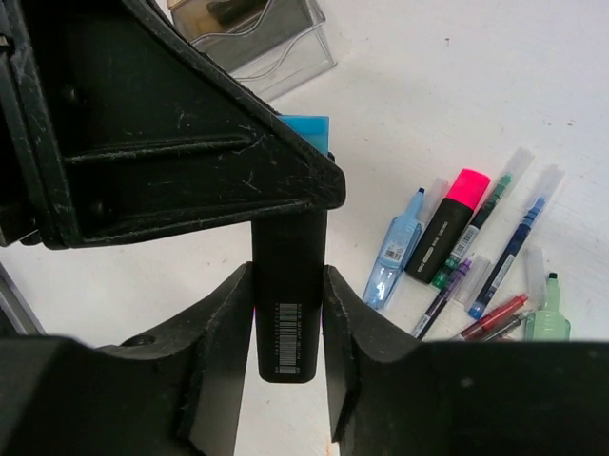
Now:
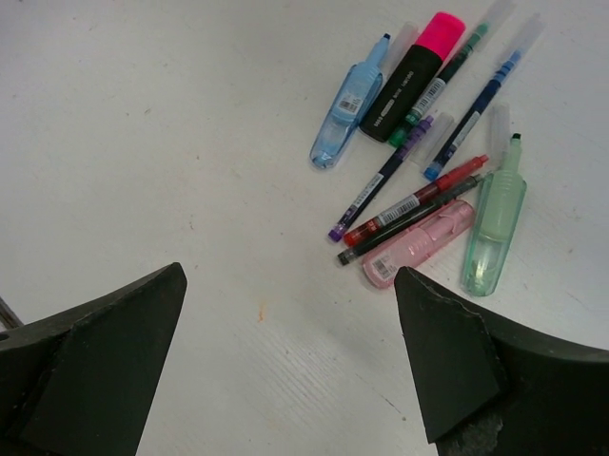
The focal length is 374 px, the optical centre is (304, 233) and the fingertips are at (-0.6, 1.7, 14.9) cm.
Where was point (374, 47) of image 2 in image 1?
[411, 200]
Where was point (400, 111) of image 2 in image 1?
[439, 256]
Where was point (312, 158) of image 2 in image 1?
[365, 300]
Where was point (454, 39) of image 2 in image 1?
[481, 191]
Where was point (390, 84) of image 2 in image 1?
[428, 233]
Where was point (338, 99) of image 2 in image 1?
[383, 248]
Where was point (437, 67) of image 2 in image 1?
[468, 216]
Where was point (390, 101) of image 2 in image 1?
[429, 249]
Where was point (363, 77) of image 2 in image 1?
[404, 228]
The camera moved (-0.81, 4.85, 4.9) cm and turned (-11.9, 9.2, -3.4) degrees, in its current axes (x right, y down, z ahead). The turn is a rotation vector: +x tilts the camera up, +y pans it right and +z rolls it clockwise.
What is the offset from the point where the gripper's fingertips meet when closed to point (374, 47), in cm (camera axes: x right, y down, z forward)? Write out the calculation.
Same point in image 1: (411, 200)
Lens distortion: small
Without the rotation = (411, 200) rotated by (11.9, -9.2, 3.4) degrees = (355, 126)
Parallax in y = 126 - 47 = 79 px
Pixels from centre = 126 - 233 = -107 px
Depth = (focal length * move down - pixels from centre * move ahead) / parallax = (374 * 4.85 - (-107) * 4.9) / 79 = (1813.9 - (-524.3)) / 79 = 2338.2 / 79 = 29.6 cm
Right of the camera ≈ 5.6 cm
Down from the camera ≈ -15.0 cm
From the fingertips = (right, down, depth) - fingertips = (5.6, -15.0, 29.6) - (-0.6, 1.7, 14.9) = (6.2, -16.7, 14.7) cm
Would closing now pinch that exact spot? no
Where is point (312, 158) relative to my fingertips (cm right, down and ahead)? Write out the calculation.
Same point in image 1: (365, 300)
Lens distortion: small
Without the rotation = (365, 300) rotated by (11.9, -9.2, 3.4) degrees = (302, 223)
Parallax in y = 223 - 158 = 65 px
Pixels from centre = 223 - 233 = -10 px
Depth = (focal length * move down - pixels from centre * move ahead) / parallax = (374 * 4.85 - (-10) * 4.9) / 65 = (1813.9 - (-49)) / 65 = 1862.9 / 65 = 28.7 cm
Right of the camera = (x - centre x) * depth / focal length = (312 - 304) * 28.7 / 374 = 0.6 cm
Down from the camera = (y - centre y) * depth / focal length = (158 - 233) * 28.7 / 374 = -5.8 cm
From the fingertips = (right, down, depth) - fingertips = (0.6, -5.8, 28.7) - (-0.6, 1.7, 14.9) = (1.2, -7.5, 13.8) cm
Would closing now pinch that exact spot? no
